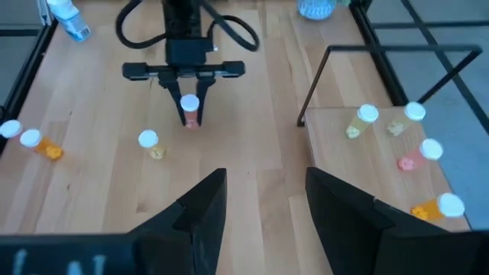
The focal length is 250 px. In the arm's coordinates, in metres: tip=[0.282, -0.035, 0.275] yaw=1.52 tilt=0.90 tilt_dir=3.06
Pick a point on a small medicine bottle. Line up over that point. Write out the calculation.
Small medicine bottle: at (33, 140)
Where the gripper would land: (244, 252)
Error right in the image ≈ -0.312 m
Error up in the image ≈ 0.139 m
Image right, in the arm's axes = (cos(yaw), sin(yaw)) = (cos(1.52), sin(1.52)) = (0.051, 0.999)
Image up, in the arm's axes = (-sin(yaw), cos(yaw)) = (-0.999, 0.051)
Move = error right · image right + error up · image up = -0.312 · (0.051, 0.999) + 0.139 · (-0.999, 0.051) = (-0.155, -0.305) m
New position = tip + move = (0.282, -0.035) + (-0.155, -0.305) = (0.127, -0.340) m
Length of the move = √((-0.155)² + (-0.305)²) = 0.342 m
Lined up already (within 0.02 m)? 0.342 ≥ 0.02, so no
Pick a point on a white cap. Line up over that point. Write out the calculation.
White cap: at (451, 205)
Where the gripper would land: (244, 252)
Error right in the image ≈ 0.237 m
Error up in the image ≈ 0.038 m
Image right, in the arm's axes = (cos(yaw), sin(yaw)) = (cos(1.52), sin(1.52)) = (0.051, 0.999)
Image up, in the arm's axes = (-sin(yaw), cos(yaw)) = (-0.999, 0.051)
Move = error right · image right + error up · image up = 0.237 · (0.051, 0.999) + 0.038 · (-0.999, 0.051) = (-0.026, 0.239) m
New position = tip + move = (0.282, -0.035) + (-0.026, 0.239) = (0.256, 0.204) m
Length of the move = √((-0.026)² + 0.239²) = 0.240 m
Lined up already (within 0.02 m)? 0.240 ≥ 0.02, so no
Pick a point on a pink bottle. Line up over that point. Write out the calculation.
Pink bottle: at (429, 152)
Where the gripper would land: (244, 252)
Error right in the image ≈ 0.239 m
Error up in the image ≈ 0.108 m
Image right, in the arm's axes = (cos(yaw), sin(yaw)) = (cos(1.52), sin(1.52)) = (0.051, 0.999)
Image up, in the arm's axes = (-sin(yaw), cos(yaw)) = (-0.999, 0.051)
Move = error right · image right + error up · image up = 0.239 · (0.051, 0.999) + 0.108 · (-0.999, 0.051) = (-0.096, 0.244) m
New position = tip + move = (0.282, -0.035) + (-0.096, 0.244) = (0.186, 0.209) m
Length of the move = √((-0.096)² + 0.244²) = 0.262 m
Lined up already (within 0.02 m)? 0.262 ≥ 0.02, so no
